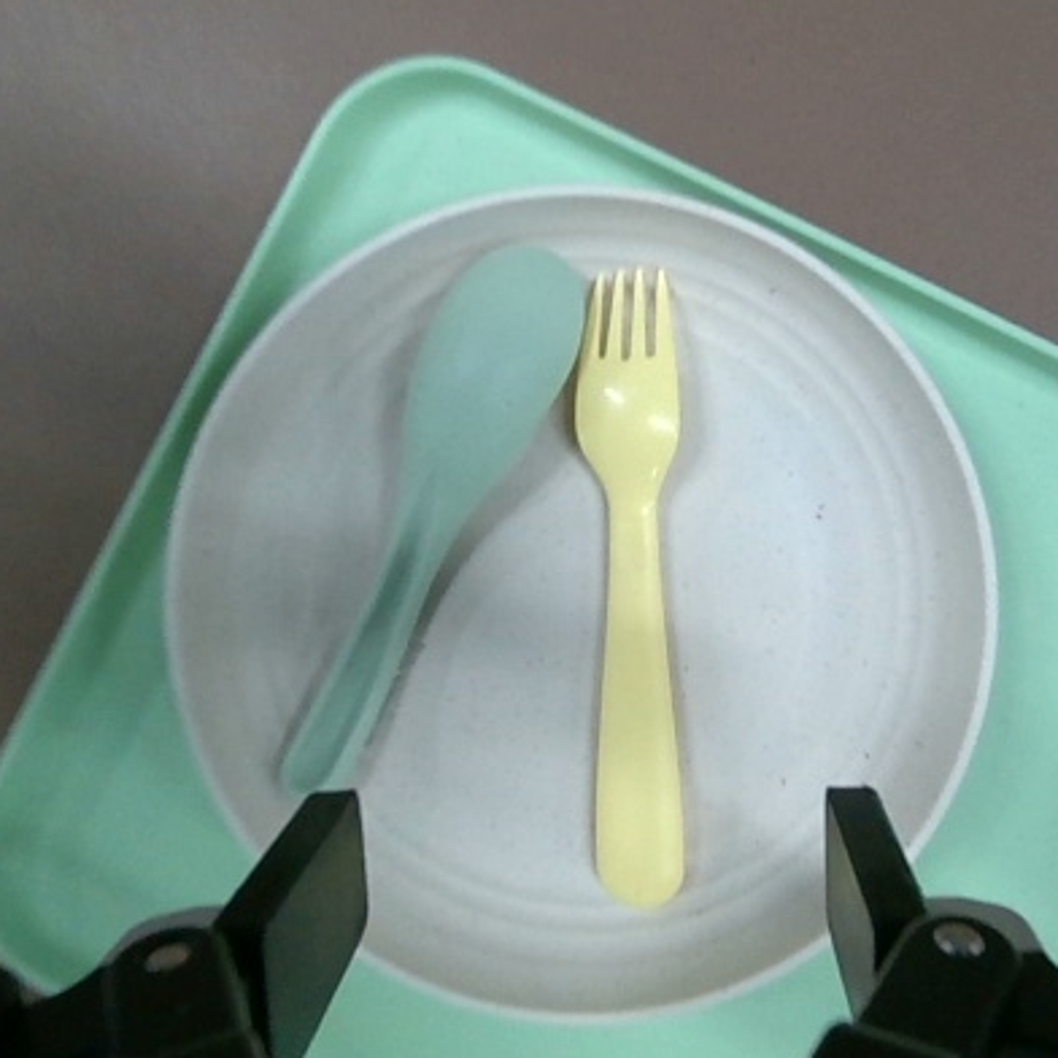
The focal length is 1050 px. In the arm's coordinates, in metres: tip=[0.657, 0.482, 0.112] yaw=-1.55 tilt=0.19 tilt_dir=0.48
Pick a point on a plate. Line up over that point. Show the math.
Plate: pixel (832, 584)
Where the gripper would land: (648, 707)
Offset right in the picture ≈ 0.047 m
Offset up in the picture ≈ 0.029 m
Picture right, in the arm's axes = (cos(yaw), sin(yaw)) = (cos(-1.55), sin(-1.55)) = (0.021, -1.000)
Picture up, in the arm's axes = (-sin(yaw), cos(yaw)) = (1.000, 0.021)
Move = offset right × picture right + offset up × picture up = 0.047 × (0.021, -1.000) + 0.029 × (1.000, 0.021) = (0.030, -0.046) m
New position = tip + move = (0.657, 0.482) + (0.030, -0.046) = (0.687, 0.436) m
Length of the move = √(0.030² + (-0.046)²) = 0.055 m
Already lined up (within 0.02 m)? 0.055 ≥ 0.02, so no
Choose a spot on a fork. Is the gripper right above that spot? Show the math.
Fork: pixel (630, 368)
Where the gripper would land: (648, 707)
Offset right in the picture ≈ -0.002 m
Offset up in the picture ≈ 0.083 m
Picture right, in the arm's axes = (cos(yaw), sin(yaw)) = (cos(-1.55), sin(-1.55)) = (0.021, -1.000)
Picture up, in the arm's axes = (-sin(yaw), cos(yaw)) = (1.000, 0.021)
Move = offset right × picture right + offset up × picture up = -0.002 × (0.021, -1.000) + 0.083 × (1.000, 0.021) = (0.083, 0.004) m
New position = tip + move = (0.657, 0.482) + (0.083, 0.004) = (0.740, 0.486) m
Length of the move = √(0.083² + 0.004²) = 0.083 m
Lined up (within 0.02 m)? 0.083 ≥ 0.02, so no
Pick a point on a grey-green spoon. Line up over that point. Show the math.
Grey-green spoon: pixel (497, 354)
Where the gripper would land: (648, 707)
Offset right in the picture ≈ -0.031 m
Offset up in the picture ≈ 0.086 m
Picture right, in the arm's axes = (cos(yaw), sin(yaw)) = (cos(-1.55), sin(-1.55)) = (0.021, -1.000)
Picture up, in the arm's axes = (-sin(yaw), cos(yaw)) = (1.000, 0.021)
Move = offset right × picture right + offset up × picture up = -0.031 × (0.021, -1.000) + 0.086 × (1.000, 0.021) = (0.085, 0.033) m
New position = tip + move = (0.657, 0.482) + (0.085, 0.033) = (0.742, 0.515) m
Length of the move = √(0.085² + 0.033²) = 0.091 m
Already lined up (within 0.02 m)? 0.091 ≥ 0.02, so no
